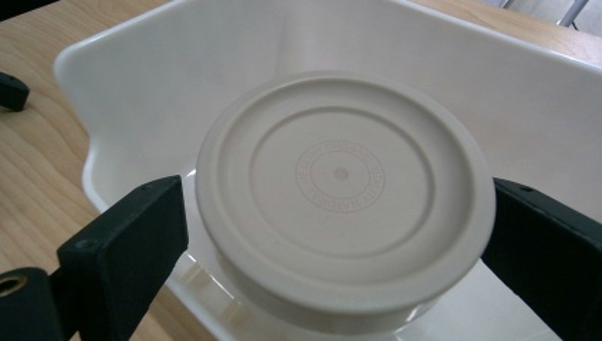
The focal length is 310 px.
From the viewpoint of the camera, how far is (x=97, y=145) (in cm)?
13.2

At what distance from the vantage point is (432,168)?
8.8 cm

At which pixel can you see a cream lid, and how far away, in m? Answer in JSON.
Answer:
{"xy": [344, 192], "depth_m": 0.085}

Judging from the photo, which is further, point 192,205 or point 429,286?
point 192,205

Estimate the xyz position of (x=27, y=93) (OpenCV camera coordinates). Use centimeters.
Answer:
(-19.5, -5.5, 21.9)

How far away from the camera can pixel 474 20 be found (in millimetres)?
316

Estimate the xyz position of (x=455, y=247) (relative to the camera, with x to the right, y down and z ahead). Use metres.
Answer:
(0.035, 0.018, 0.070)

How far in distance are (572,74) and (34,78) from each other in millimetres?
348

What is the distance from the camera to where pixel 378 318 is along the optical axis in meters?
0.065

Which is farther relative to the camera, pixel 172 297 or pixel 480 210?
pixel 172 297

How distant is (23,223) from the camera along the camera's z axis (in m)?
0.172

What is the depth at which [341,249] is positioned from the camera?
0.074m

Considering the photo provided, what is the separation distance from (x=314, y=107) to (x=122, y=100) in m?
0.089

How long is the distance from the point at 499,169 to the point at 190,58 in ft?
0.527

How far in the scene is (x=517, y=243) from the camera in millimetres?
75

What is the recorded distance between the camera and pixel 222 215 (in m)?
0.074

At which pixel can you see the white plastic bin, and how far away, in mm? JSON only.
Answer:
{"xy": [456, 78], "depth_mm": 141}

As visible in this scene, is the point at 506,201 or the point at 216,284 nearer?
the point at 506,201

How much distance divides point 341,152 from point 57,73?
10.6 centimetres
